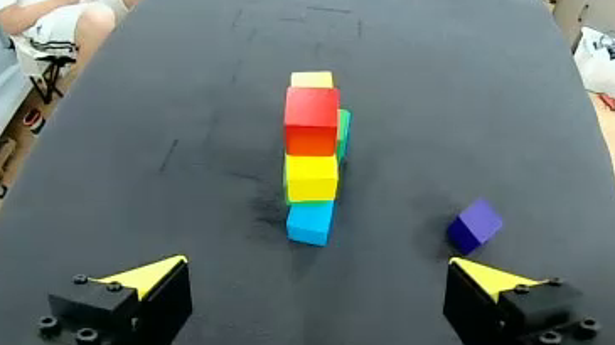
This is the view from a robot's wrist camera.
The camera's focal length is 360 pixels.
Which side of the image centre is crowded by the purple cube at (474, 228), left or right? right
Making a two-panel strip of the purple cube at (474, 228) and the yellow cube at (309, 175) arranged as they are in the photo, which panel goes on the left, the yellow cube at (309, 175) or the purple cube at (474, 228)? the yellow cube
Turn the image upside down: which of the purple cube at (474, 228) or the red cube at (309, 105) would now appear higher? the purple cube
